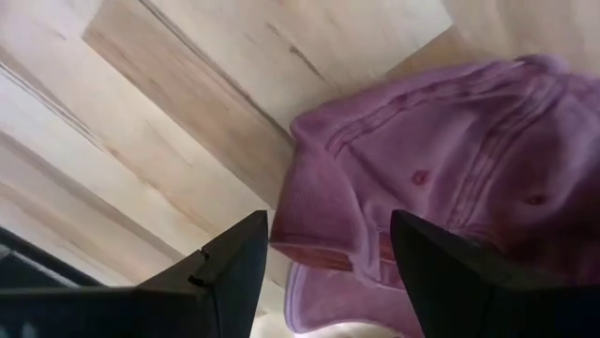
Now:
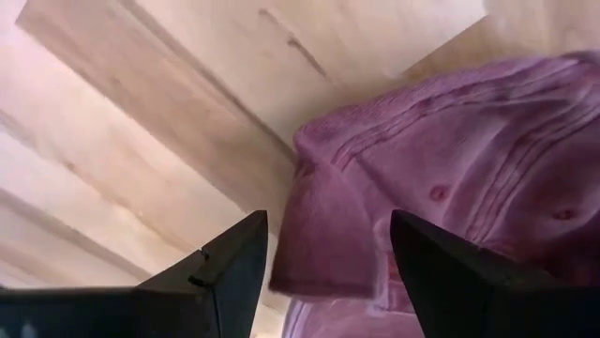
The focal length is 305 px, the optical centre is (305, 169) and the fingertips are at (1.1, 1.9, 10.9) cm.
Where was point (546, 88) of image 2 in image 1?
[498, 85]
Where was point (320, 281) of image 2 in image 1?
[310, 242]
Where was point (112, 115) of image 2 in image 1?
[149, 110]
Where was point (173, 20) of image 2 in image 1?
[198, 33]
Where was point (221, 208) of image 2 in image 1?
[234, 189]
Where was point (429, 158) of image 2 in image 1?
[410, 147]
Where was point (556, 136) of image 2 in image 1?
[518, 128]
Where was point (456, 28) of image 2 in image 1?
[427, 36]
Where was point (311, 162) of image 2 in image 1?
[307, 148]
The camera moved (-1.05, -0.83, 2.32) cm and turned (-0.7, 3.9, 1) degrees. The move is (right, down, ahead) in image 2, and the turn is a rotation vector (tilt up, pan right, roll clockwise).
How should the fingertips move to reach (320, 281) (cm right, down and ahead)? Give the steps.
Match in image 1: (310, 242)
Lens distortion: small
Without the rotation = (310, 242) rotated by (0.7, -3.9, -1) degrees = (290, 238)
Shift in y = 238 - 281 = -43 px
Pixels from centre = 238 - 169 = 69 px
Depth = (focal length × move down - pixels from centre × move ahead) / shift = (305 × (-0.83) - 69 × 2.32) / (-43) = (-253.15 - 160.08) / (-43) = -413.23 / (-43) = 9.6 cm
Right of the camera = (x - centre x) × depth / focal length = (320 - 305) × 9.6 / 305 = 0.5 cm
Down from the camera = (y - centre y) × depth / focal length = (281 - 169) × 9.6 / 305 = 3.5 cm
Offset = (right, down, depth) - fingertips = (0.5, 3.5, 9.6) - (1.1, 1.9, 10.9) = (-0.6, 1.6, -1.3) cm
Would the fingertips close on that exact spot? maybe
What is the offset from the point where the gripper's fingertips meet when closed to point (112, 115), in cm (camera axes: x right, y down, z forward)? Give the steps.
Match in image 1: (149, 110)
Lens distortion: small
Without the rotation = (149, 110) rotated by (0.7, -3.9, -1) degrees = (120, 107)
Shift in x = 120 - 112 = 8 px, too small to triangulate
Depth by eye ≈ 12.5 cm
Right of the camera = (x - centre x) × depth / focal length = (112 - 305) × 12.5 / 305 = -7.9 cm
Down from the camera = (y - centre y) × depth / focal length = (115 - 169) × 12.5 / 305 = -2.2 cm
Offset = (right, down, depth) - fingertips = (-7.9, -2.2, 12.5) - (1.1, 1.9, 10.9) = (-9.0, -4.1, 1.6) cm
Would the fingertips close on that exact spot? no
